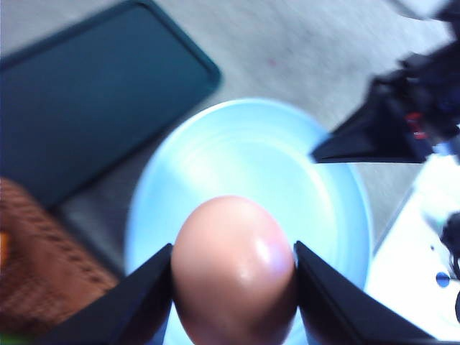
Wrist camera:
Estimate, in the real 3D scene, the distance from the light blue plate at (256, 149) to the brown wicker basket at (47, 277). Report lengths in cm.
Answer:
about 20.2 centimeters
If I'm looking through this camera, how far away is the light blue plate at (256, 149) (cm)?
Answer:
about 28.0 centimeters
